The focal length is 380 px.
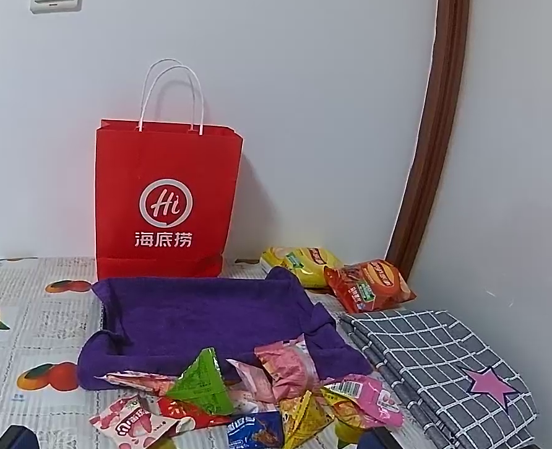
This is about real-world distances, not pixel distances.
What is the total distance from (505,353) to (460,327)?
11.2 cm

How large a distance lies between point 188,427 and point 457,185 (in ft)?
2.46

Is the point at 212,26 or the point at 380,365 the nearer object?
the point at 380,365

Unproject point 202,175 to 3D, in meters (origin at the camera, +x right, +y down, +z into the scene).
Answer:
(-0.114, -0.079, 0.595)

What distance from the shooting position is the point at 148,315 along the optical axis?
0.54m

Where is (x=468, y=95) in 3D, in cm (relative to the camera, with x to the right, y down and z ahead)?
(44.7, -31.8, 76.2)

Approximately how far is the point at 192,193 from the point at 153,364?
292 mm

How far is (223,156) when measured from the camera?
59.7cm

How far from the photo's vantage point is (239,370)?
0.40 metres

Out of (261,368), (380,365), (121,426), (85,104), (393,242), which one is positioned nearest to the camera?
(121,426)

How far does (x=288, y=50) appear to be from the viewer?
0.69m

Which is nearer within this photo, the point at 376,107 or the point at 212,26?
the point at 212,26

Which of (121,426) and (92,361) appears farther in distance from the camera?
(92,361)

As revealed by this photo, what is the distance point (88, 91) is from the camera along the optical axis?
0.58 m

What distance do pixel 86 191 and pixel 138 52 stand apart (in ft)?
0.91

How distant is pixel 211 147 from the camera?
58.3cm

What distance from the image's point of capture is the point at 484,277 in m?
0.71

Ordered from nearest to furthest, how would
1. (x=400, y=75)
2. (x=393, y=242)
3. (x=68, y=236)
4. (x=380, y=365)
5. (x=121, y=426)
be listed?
1. (x=121, y=426)
2. (x=380, y=365)
3. (x=68, y=236)
4. (x=400, y=75)
5. (x=393, y=242)

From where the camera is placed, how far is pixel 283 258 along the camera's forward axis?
733mm

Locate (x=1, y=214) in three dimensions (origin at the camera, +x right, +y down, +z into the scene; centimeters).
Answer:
(-51.0, -4.8, 59.0)

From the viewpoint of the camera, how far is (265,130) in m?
0.73

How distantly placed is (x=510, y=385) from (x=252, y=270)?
0.54 m

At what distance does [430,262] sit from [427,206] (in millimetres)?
132
